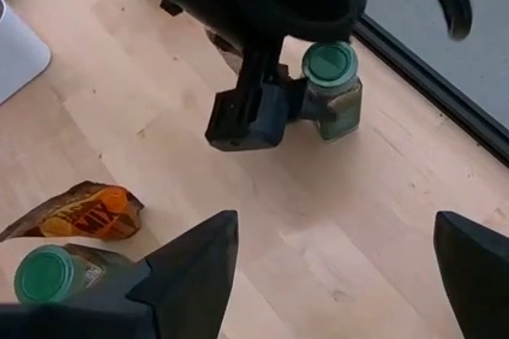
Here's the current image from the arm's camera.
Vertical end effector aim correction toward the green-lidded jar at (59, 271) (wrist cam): Down
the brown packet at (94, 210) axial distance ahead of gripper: 20.7 cm
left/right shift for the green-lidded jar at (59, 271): 18.1 cm to the left
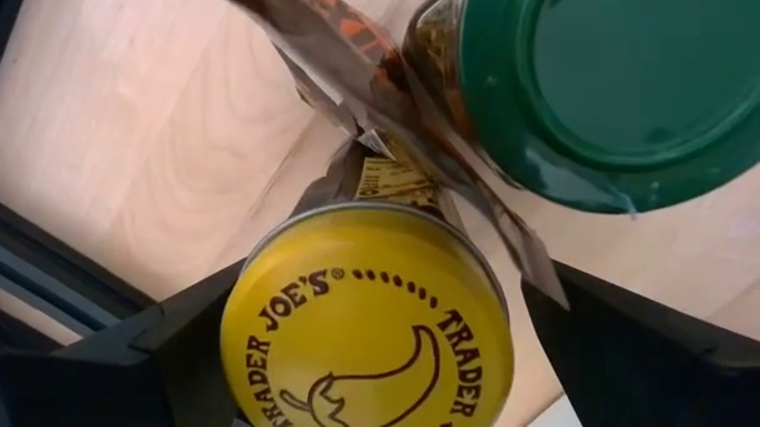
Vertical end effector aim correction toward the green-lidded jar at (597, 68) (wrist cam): Up
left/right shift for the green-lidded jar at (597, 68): 1.8 cm to the right
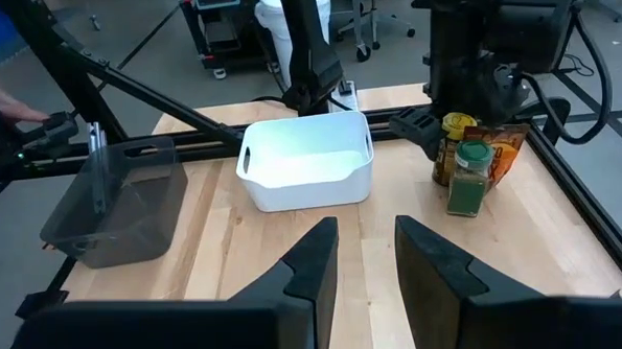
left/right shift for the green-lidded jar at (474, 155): 16.2 cm to the right
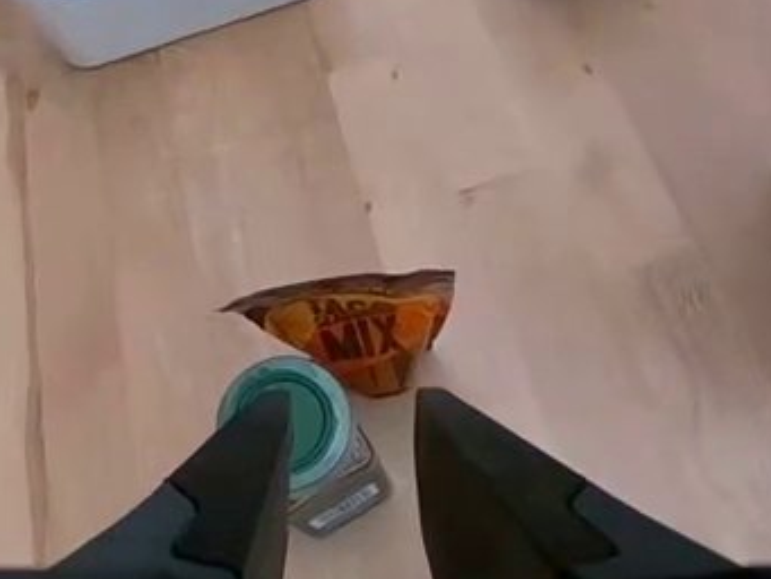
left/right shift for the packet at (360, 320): 2.1 cm to the right
